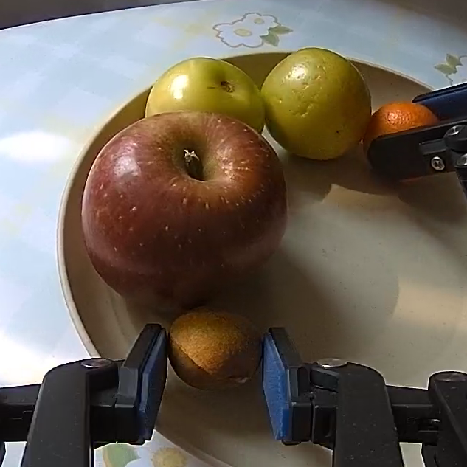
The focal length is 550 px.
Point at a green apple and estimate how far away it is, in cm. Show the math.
Position in the image: (203, 93)
Endpoints: (154, 83), (263, 100)
Size in pixels = sqrt((263 - 154)^2 + (100 - 83)^2) = 110 px
True size ≈ 4.4 cm
Depth = focal length * true size / size in pixels = 550 * 4.4 / 110 = 22.0 cm
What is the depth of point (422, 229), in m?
0.222
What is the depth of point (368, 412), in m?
0.086
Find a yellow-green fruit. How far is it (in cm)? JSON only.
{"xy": [318, 111], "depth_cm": 21.5}
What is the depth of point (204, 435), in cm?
14.9
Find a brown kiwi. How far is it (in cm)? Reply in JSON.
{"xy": [215, 347], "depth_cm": 14.9}
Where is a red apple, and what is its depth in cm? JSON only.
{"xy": [185, 211], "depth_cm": 15.2}
